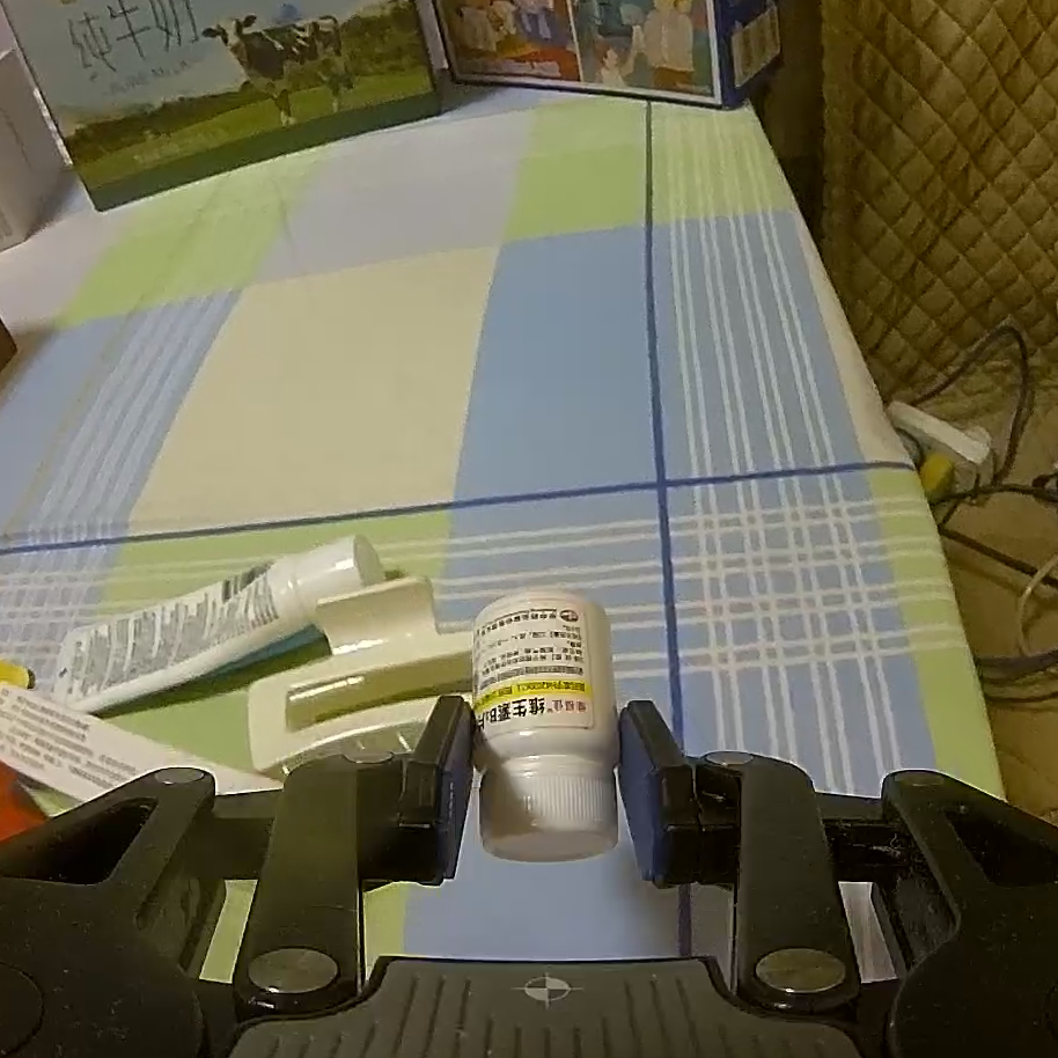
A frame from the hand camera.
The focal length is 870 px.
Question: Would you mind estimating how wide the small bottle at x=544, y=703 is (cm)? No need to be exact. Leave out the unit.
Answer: 2

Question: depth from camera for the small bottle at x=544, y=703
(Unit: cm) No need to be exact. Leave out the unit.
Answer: 12

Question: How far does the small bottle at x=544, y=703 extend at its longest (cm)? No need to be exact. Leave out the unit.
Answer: 4

